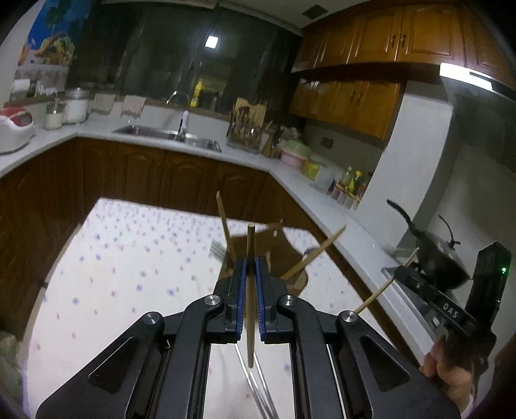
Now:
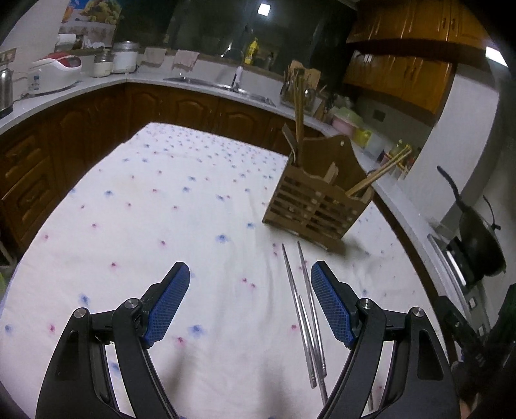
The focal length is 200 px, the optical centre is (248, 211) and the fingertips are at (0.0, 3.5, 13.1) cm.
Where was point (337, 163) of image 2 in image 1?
[271, 251]
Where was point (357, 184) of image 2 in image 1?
[291, 269]
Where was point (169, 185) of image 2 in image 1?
[123, 285]
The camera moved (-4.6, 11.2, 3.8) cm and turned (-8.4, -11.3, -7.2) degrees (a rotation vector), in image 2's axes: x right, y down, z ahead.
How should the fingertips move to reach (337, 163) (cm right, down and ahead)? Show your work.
In image 1: (271, 251)
Lens distortion: too large to triangulate
Depth by eye ≈ 31.0 cm
Right of the camera ≈ 15.3 cm
Down from the camera ≈ -8.2 cm
From the fingertips = (right, down, depth) - fingertips = (15.3, -8.2, 31.0) - (0.0, 3.5, 13.1) = (15.3, -11.7, 17.9) cm
Between the fingers? no
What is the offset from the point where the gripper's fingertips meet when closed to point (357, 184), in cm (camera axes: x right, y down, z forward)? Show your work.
In image 1: (291, 269)
Lens distortion: too large to triangulate
Depth by eye ≈ 29.6 cm
Right of the camera ≈ 18.2 cm
Down from the camera ≈ -4.5 cm
From the fingertips = (right, down, depth) - fingertips = (18.2, -4.5, 29.6) - (0.0, 3.5, 13.1) = (18.2, -8.0, 16.5) cm
Between the fingers? no
